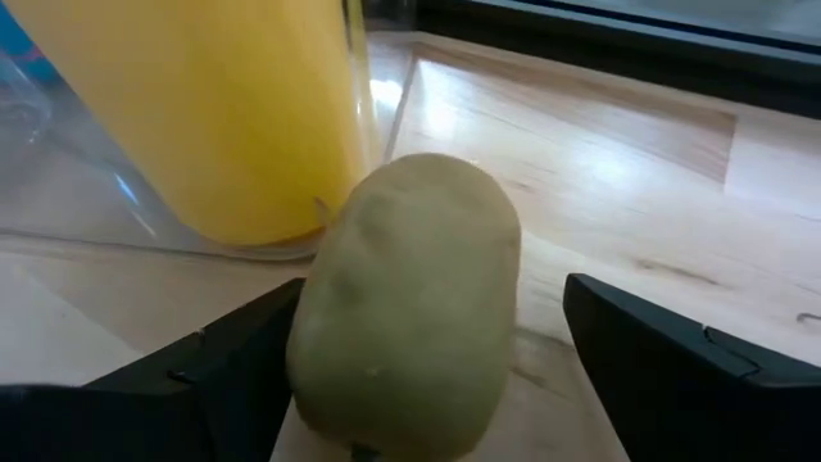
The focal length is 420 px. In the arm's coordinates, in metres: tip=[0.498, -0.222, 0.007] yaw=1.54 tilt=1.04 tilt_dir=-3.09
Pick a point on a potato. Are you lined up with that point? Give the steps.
Potato: pixel (409, 302)
Where the gripper would land, going straight down: (449, 301)
Error right in the picture ≈ -0.007 m
Error up in the picture ≈ -0.016 m
Picture right, in the arm's axes = (cos(yaw), sin(yaw)) = (cos(1.54), sin(1.54)) = (0.031, 1.000)
Picture up, in the arm's axes = (-sin(yaw), cos(yaw)) = (-1.000, 0.031)
Move = error right * picture right + error up * picture up = -0.007 * (0.031, 1.000) + (-0.016) * (-1.000, 0.031) = (0.016, -0.007) m
Goal = tip + move = (0.498, -0.222) + (0.016, -0.007) = (0.514, -0.229) m
Distance to move = sqrt(0.016^2 + (-0.007)^2) = 0.017 m
Lined up (within 0.02 m)? 0.017 < 0.02, so yes
